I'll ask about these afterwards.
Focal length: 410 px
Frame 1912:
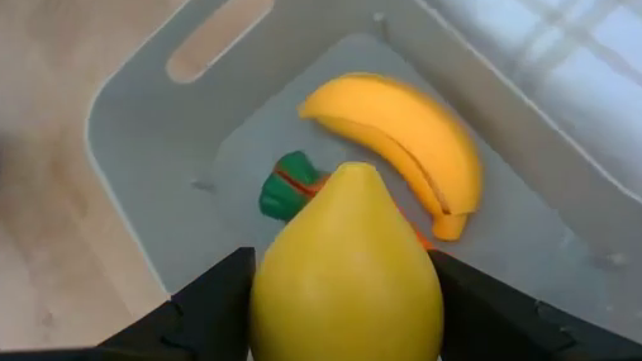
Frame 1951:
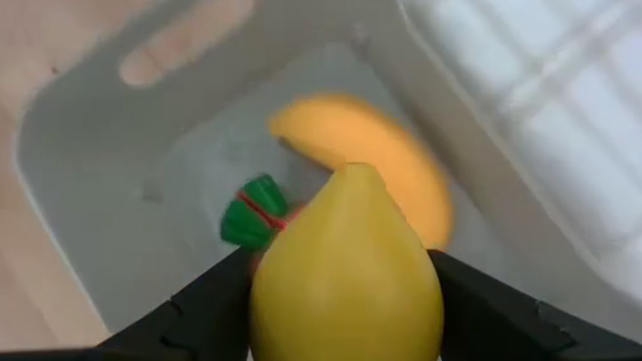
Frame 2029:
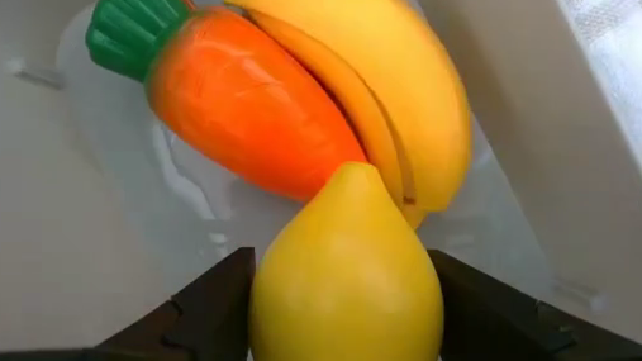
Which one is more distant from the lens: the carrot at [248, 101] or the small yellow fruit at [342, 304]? The carrot.
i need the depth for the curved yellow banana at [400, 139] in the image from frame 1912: 6.6 inches.
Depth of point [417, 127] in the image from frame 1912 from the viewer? 6.5 inches.
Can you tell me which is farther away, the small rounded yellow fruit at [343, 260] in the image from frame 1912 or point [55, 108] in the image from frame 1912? Point [55, 108] in the image from frame 1912.
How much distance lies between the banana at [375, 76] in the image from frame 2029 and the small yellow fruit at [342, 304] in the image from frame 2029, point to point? 2.3 inches.
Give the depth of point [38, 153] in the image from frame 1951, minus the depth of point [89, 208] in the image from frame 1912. -4.8 inches.
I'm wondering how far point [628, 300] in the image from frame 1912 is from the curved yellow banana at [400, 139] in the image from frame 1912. 4.1 inches.
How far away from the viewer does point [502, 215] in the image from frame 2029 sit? 5.3 inches.
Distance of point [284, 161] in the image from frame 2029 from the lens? 4.2 inches.
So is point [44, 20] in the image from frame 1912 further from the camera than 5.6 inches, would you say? Yes.
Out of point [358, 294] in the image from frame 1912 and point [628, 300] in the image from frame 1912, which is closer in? Point [358, 294] in the image from frame 1912.
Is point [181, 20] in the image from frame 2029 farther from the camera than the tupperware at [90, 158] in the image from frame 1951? No.
